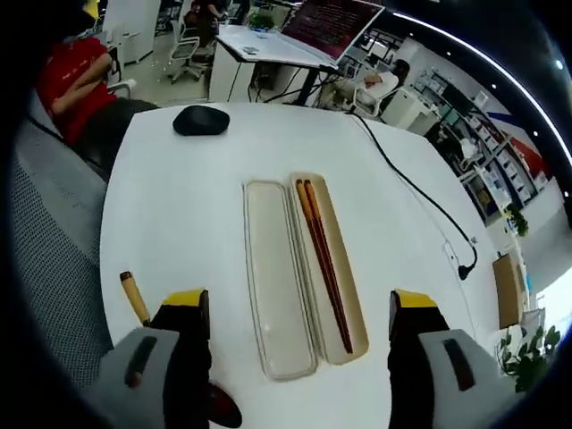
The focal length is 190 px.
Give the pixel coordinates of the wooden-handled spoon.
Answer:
(136, 299)

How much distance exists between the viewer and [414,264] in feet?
0.867

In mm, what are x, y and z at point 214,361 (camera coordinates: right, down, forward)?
(-76, 142, 120)

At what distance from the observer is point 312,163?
0.313 m

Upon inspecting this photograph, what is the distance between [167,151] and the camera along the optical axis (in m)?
0.229

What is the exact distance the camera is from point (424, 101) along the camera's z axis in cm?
292.1

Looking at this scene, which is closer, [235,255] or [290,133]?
[235,255]

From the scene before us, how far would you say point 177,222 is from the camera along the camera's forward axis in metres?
0.184

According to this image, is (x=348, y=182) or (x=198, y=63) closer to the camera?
(x=348, y=182)

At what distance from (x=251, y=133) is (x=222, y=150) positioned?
2.79 inches

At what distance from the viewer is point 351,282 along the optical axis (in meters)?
0.194

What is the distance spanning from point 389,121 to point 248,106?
11.445 ft

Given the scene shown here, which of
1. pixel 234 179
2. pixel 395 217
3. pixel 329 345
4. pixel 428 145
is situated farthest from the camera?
pixel 428 145

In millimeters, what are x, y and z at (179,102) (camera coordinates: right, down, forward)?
(-1245, -1135, 1498)

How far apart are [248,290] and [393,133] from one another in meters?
0.672

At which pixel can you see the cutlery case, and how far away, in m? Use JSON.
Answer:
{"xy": [299, 268], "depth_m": 0.203}

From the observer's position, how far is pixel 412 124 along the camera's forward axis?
123.14 inches

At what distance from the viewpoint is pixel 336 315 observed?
0.182 meters

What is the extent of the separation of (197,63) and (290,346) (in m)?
3.185
